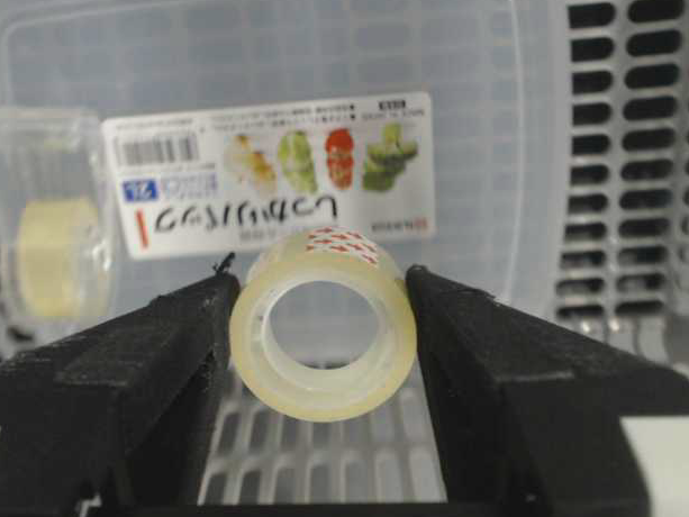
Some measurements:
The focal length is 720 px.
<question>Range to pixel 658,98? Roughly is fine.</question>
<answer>about 0.32 m</answer>
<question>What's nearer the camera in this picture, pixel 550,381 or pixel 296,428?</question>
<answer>pixel 550,381</answer>
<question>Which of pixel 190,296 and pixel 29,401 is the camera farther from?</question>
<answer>pixel 190,296</answer>
